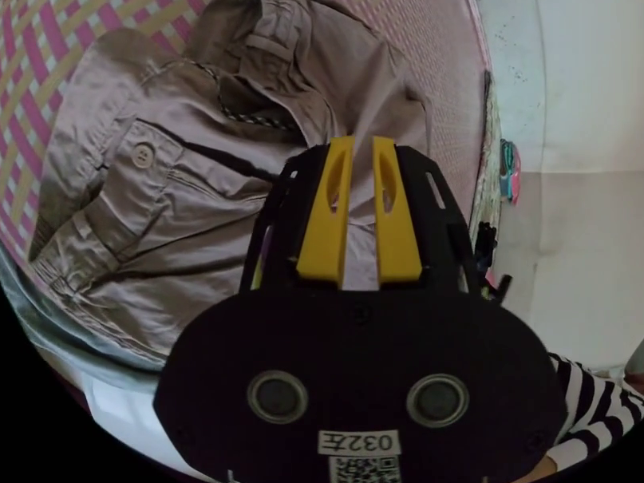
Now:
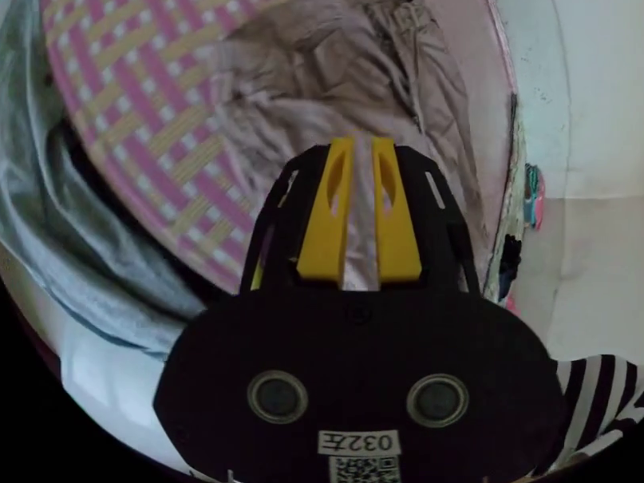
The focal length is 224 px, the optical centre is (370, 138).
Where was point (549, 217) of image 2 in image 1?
[525, 191]
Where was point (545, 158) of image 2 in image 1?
[520, 134]
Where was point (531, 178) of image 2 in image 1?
[507, 154]
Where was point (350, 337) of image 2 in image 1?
on the gripper
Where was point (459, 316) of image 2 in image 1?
on the gripper
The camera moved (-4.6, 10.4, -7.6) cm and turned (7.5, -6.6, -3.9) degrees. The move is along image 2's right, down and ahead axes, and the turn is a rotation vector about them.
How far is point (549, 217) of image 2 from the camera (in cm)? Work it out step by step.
In image 1: (525, 191)
Lens distortion: too large to triangulate
Depth by eye ≈ 172.4 cm
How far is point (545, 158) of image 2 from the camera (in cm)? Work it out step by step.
In image 1: (520, 134)
Lens distortion: too large to triangulate
Depth by eye ≈ 168.0 cm
